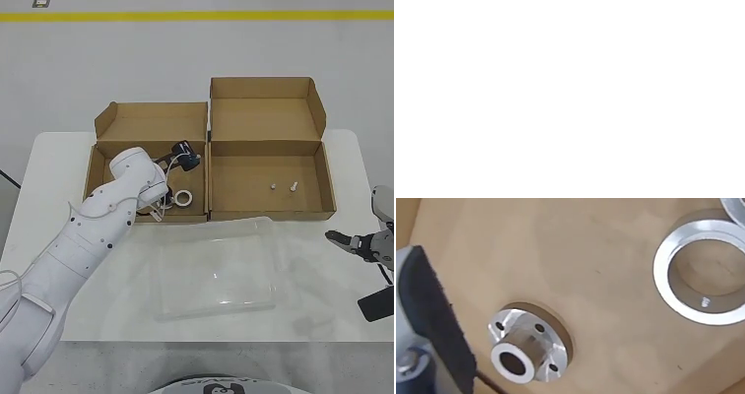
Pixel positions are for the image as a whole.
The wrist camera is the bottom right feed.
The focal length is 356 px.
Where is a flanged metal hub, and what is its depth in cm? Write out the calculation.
Location: (528, 352)
Endpoints: (492, 346), (571, 340)
Size in pixels = sqrt((571 - 492)^2 + (346 - 340)^2) = 79 px
True size ≈ 4.5 cm
Distance from the camera = focal length * true size / size in pixels = 356 * 4.5 / 79 = 20.3 cm
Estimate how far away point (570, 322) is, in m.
0.20
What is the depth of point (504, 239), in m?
0.20
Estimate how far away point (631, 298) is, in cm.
18.1
